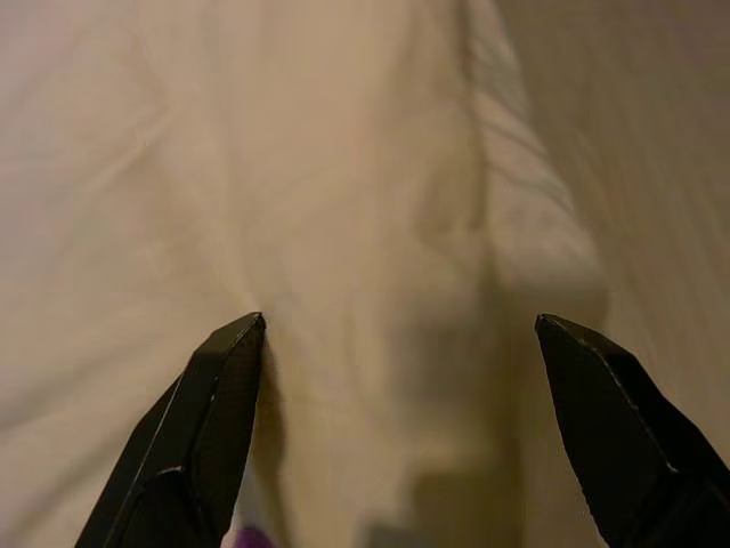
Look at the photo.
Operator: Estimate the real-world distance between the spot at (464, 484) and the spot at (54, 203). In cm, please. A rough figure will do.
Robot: That's roughly 12 centimetres.
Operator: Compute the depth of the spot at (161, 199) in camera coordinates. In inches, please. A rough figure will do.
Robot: 5 inches from the camera.
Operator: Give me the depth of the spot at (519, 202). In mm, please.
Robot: 121 millimetres from the camera.
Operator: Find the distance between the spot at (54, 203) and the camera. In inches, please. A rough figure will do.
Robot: Around 5 inches.
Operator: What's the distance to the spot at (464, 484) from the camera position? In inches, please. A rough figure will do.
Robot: Roughly 4 inches from the viewpoint.
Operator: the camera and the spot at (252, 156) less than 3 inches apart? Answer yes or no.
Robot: no
